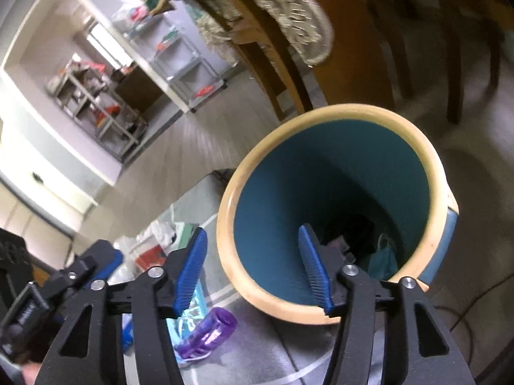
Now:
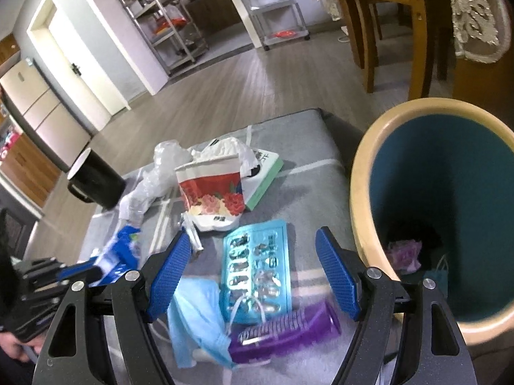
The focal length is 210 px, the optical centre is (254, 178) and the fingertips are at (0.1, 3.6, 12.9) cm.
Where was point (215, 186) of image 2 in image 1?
[151, 257]
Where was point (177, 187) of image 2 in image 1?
[136, 264]
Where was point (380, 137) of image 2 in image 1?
[238, 185]
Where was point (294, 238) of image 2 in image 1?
[204, 276]
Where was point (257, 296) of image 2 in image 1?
[190, 317]
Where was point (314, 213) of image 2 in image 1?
[213, 255]
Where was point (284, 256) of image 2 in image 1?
[199, 288]
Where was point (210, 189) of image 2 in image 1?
[150, 259]
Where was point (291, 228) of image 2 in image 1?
[202, 269]
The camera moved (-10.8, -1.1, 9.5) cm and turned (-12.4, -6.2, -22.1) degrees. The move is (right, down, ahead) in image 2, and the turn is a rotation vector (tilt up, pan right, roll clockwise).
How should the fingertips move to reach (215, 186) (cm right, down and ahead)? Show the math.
In image 1: (151, 257)
Lens distortion: too large to triangulate
Estimated depth ≈ 20.7 cm
Right of the camera = (x - centre x) · depth / focal length = (215 - 254) · 20.7 / 210 = -3.8 cm
Down from the camera = (y - centre y) · depth / focal length = (186 - 178) · 20.7 / 210 = 0.8 cm
Offset = (right, down, depth) - fingertips = (-3.8, 0.8, 20.7) - (0.1, 3.6, 12.9) = (-3.9, -2.8, 7.8) cm
Would closing now pinch that exact spot? no
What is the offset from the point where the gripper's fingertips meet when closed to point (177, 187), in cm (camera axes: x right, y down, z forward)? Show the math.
In image 1: (136, 264)
Lens distortion: too large to triangulate
Estimated depth ≈ 30.3 cm
Right of the camera ≈ -11.7 cm
Down from the camera ≈ 1.3 cm
Offset = (right, down, depth) - fingertips = (-11.7, 1.3, 30.3) - (0.1, 3.6, 12.9) = (-11.8, -2.3, 17.4) cm
Would closing now pinch that exact spot? no
